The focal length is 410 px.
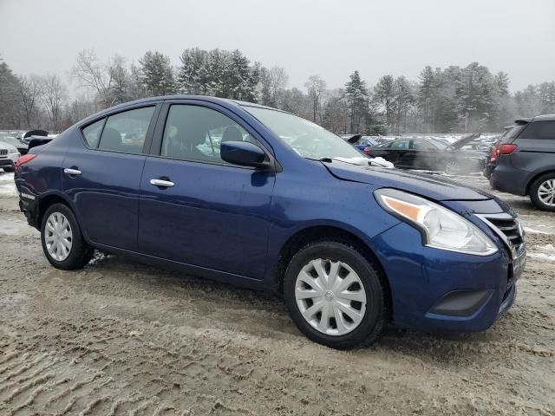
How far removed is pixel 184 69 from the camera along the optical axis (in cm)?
5834

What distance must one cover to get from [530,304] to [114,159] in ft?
12.1

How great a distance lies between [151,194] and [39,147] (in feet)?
5.98

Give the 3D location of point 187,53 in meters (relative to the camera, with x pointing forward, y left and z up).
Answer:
(59.25, 13.02, 22.46)

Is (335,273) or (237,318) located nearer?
(335,273)

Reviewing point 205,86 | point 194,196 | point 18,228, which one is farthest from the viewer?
point 205,86

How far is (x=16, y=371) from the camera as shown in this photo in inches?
89.6

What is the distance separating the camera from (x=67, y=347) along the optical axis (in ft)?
8.33

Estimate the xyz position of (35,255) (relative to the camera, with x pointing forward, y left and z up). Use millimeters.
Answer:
(4531, 2689, -524)

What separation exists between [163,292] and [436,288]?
2.23m

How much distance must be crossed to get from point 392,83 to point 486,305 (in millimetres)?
77385

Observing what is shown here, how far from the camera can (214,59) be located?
55656mm

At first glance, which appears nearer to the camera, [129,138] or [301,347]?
[301,347]

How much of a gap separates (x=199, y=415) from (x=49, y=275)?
2.62 meters

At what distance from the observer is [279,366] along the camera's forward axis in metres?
2.37

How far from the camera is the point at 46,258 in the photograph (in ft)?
14.3

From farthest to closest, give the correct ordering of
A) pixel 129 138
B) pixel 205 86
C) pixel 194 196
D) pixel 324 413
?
pixel 205 86 → pixel 129 138 → pixel 194 196 → pixel 324 413

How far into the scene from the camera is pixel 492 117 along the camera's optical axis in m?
69.9

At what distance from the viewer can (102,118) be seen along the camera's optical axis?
3.84 metres

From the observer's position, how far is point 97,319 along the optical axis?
9.63 feet

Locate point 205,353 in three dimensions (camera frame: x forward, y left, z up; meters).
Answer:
(2.49, 0.44, -0.89)

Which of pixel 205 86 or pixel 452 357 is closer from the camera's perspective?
pixel 452 357

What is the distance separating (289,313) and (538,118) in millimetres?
7202
